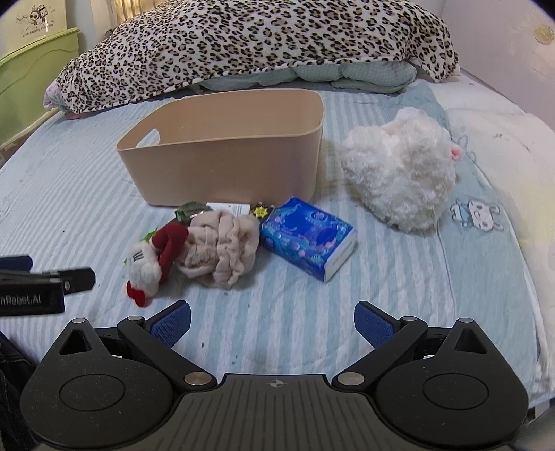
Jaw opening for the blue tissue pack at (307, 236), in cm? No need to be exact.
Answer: 7 cm.
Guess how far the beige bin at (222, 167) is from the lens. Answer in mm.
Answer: 298 mm.
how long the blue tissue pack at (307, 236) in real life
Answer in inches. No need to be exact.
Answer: 4 in.
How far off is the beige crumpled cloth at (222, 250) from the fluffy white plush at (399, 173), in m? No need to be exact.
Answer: 0.22 m.
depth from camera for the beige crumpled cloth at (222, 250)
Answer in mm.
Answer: 250 mm.
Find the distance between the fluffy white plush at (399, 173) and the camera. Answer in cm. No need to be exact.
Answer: 28 cm.
